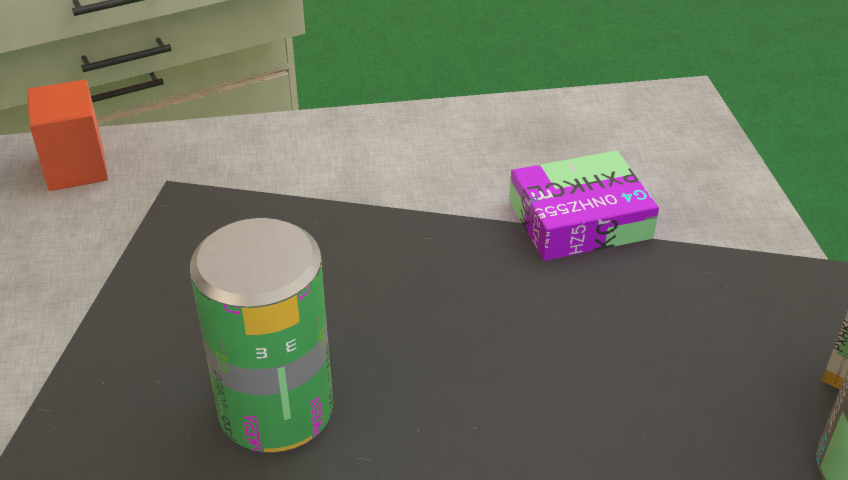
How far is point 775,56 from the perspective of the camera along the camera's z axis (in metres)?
2.355

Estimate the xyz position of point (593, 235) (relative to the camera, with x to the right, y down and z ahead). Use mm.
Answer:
(114, -3, 711)

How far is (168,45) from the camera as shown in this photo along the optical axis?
1.571 m

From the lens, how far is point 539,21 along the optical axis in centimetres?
247.1

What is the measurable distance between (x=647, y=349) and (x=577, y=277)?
0.243ft

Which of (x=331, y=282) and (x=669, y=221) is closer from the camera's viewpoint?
(x=331, y=282)

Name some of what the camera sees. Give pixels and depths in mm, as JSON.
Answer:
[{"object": "block", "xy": [66, 135], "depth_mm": 746}]

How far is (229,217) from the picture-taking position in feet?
2.453

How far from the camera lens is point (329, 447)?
0.596 m

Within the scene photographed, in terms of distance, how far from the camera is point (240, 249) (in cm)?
53.8

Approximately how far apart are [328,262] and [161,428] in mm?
165

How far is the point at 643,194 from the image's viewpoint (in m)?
0.722

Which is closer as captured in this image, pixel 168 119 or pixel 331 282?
pixel 331 282

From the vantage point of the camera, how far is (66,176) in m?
0.767

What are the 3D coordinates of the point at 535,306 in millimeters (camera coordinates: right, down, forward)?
(72, 43, 681)

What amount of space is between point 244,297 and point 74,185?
0.317m

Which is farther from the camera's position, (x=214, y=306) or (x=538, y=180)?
(x=538, y=180)

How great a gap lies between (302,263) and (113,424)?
169 mm
